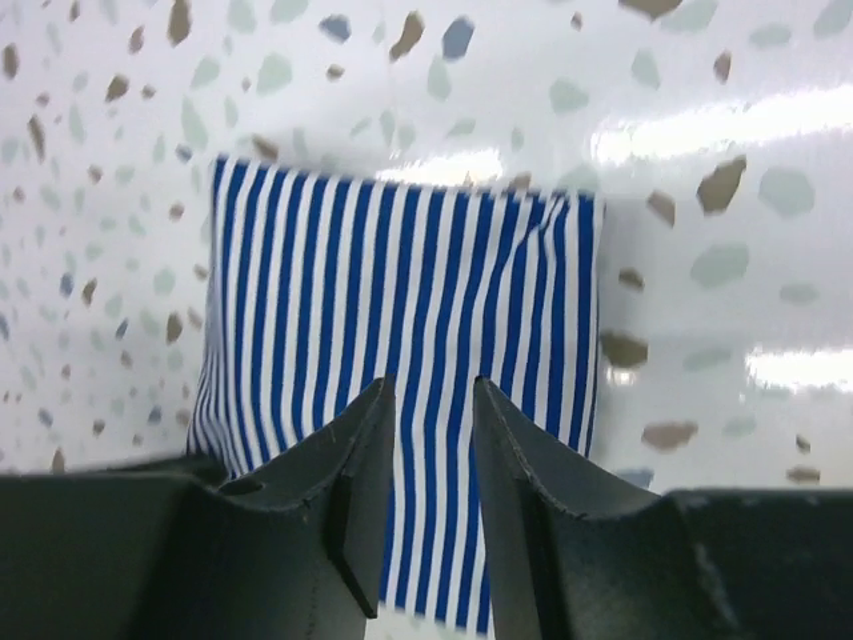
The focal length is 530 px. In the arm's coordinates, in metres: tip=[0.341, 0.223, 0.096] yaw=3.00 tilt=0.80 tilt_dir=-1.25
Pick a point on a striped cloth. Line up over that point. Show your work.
Striped cloth: at (348, 280)
Where the gripper would land: (506, 344)
Gap right in the picture ≈ -0.073 m
Gap up in the picture ≈ 0.023 m
Picture right, in the arm's axes = (cos(yaw), sin(yaw)) = (cos(3.00), sin(3.00)) = (-0.990, 0.141)
Picture up, in the arm's axes = (-sin(yaw), cos(yaw)) = (-0.141, -0.990)
Move = gap right × picture right + gap up × picture up = -0.073 × (-0.990, 0.141) + 0.023 × (-0.141, -0.990) = (0.069, -0.033) m
Target = tip + move = (0.341, 0.223) + (0.069, -0.033) = (0.410, 0.190) m
Length of the move = √(0.069² + (-0.033)²) = 0.076 m
Lined up already (within 0.02 m)? 0.076 ≥ 0.02, so no
